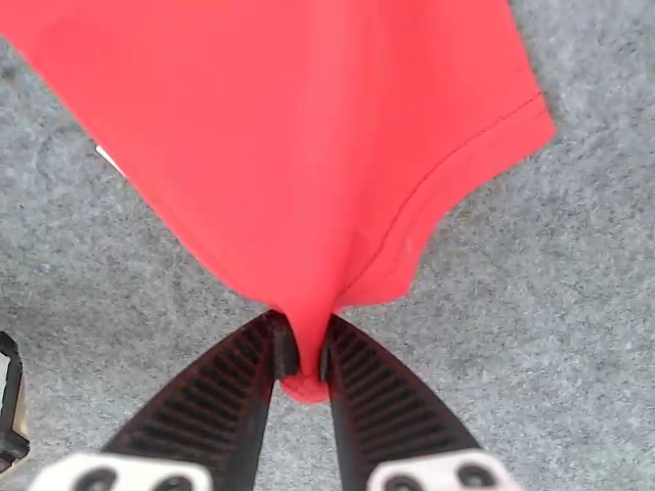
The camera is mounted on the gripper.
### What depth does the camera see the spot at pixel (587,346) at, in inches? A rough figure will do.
10 in

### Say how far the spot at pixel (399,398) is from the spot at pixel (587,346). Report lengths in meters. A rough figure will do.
0.19 m

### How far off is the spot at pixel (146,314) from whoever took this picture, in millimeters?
224 mm

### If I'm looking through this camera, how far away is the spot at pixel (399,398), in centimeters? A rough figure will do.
10 cm

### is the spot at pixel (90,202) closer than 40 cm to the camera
yes

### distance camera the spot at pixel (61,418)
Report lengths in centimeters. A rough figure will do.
25 cm

